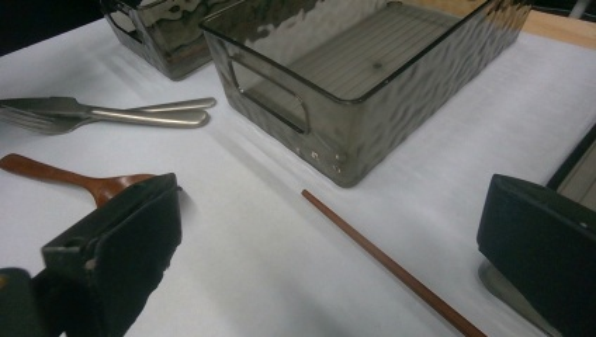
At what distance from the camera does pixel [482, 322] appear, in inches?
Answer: ~6.0in.
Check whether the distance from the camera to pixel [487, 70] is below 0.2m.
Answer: No.
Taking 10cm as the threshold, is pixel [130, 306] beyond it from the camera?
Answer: No.
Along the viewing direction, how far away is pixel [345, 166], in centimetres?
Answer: ~19.4cm.
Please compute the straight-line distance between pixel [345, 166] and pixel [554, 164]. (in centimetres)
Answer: ~14.5cm.
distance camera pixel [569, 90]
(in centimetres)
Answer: ~25.0cm.
